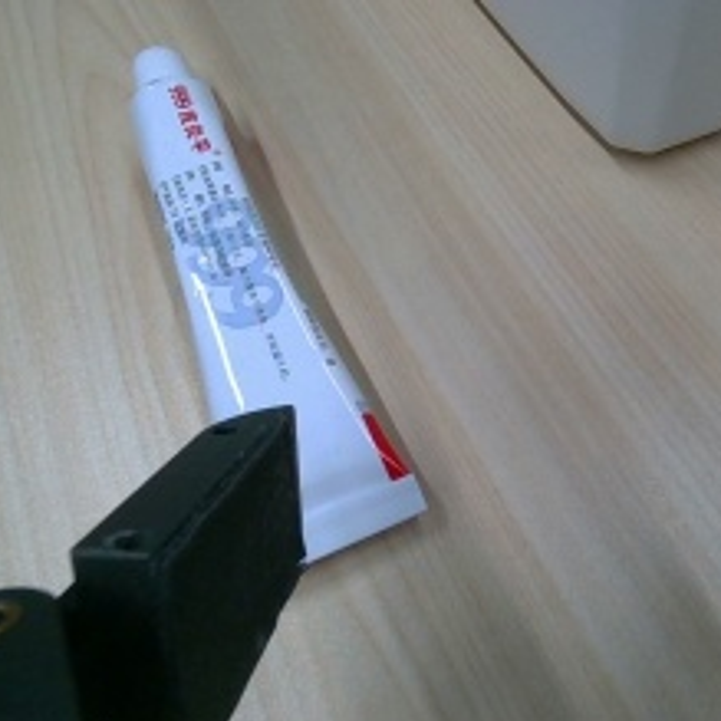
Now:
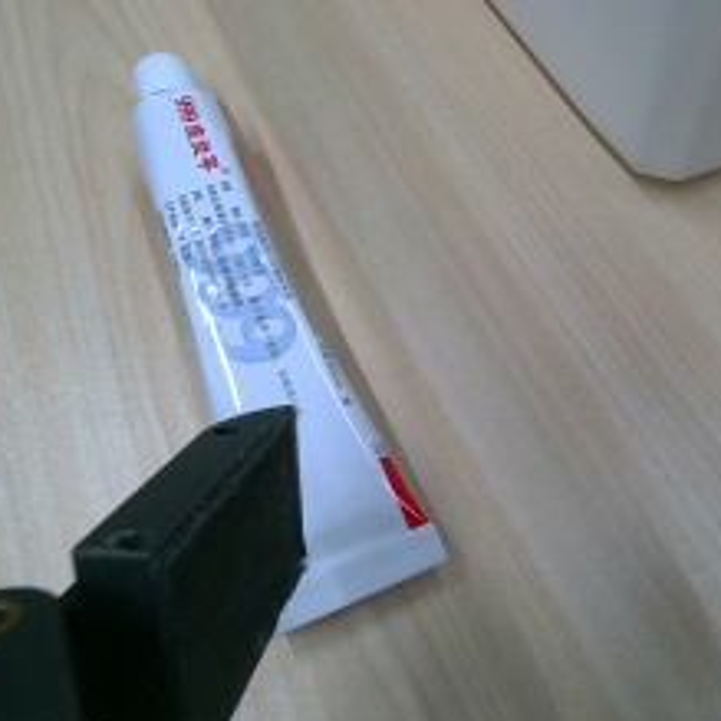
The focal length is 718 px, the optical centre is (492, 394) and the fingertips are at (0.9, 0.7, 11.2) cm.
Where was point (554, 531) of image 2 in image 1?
[540, 495]
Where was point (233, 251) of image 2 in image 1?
[223, 225]
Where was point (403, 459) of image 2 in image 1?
[385, 415]
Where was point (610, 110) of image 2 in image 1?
[584, 87]
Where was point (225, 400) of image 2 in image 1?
[217, 364]
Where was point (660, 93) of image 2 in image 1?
[627, 66]
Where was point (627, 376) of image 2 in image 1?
[604, 339]
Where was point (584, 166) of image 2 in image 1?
[562, 143]
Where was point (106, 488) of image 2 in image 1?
[106, 453]
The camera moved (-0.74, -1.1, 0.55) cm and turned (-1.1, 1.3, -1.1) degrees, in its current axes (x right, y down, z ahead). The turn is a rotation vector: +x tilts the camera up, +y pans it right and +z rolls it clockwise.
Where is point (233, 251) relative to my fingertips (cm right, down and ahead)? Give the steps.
Match in image 1: (223, 225)
Lens distortion: small
With the camera's turn undone = (223, 225) rotated by (1.1, -1.3, 1.1) degrees = (206, 203)
Shift in y = 203 − 251 = -48 px
Pixels from centre = 203 − 394 = -191 px
Depth = (focal length × move down − pixels from centre × move ahead) / shift = (718 × (-1.1) − (-191) × 0.55) / (-48) = (-789.8 − (-105.05)) / (-48) = -684.75 / (-48) = 14.3 cm
Right of the camera = (x − centre x) × depth / focal length = (233 − 492) × 14.3 / 718 = -5.2 cm
Down from the camera = (y − centre y) × depth / focal length = (251 − 394) × 14.3 / 718 = -2.8 cm
Offset = (right, down, depth) − fingertips = (-5.2, -2.8, 14.3) − (0.9, 0.7, 11.2) = (-6.1, -3.5, 3.1) cm
Between the fingers? no
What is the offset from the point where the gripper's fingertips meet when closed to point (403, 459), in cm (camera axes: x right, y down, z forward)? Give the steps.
Match in image 1: (385, 415)
Lens distortion: small
With the camera's turn undone = (385, 415) rotated by (1.1, -1.3, 1.1) degrees = (368, 399)
Shift in y = 399 − 459 = -60 px
Pixels from centre = 399 − 394 = 5 px
Depth = (focal length × move down − pixels from centre × move ahead) / shift = (718 × (-1.1) − 5 × 0.55) / (-60) = (-789.8 − 2.75) / (-60) = -792.55 / (-60) = 13.2 cm
Right of the camera = (x − centre x) × depth / focal length = (403 − 492) × 13.2 / 718 = -1.6 cm
Down from the camera = (y − centre y) × depth / focal length = (459 − 394) × 13.2 / 718 = 1.2 cm
Offset = (right, down, depth) − fingertips = (-1.6, 1.2, 13.2) − (0.9, 0.7, 11.2) = (-2.5, 0.5, 2.0) cm
Between the fingers? no
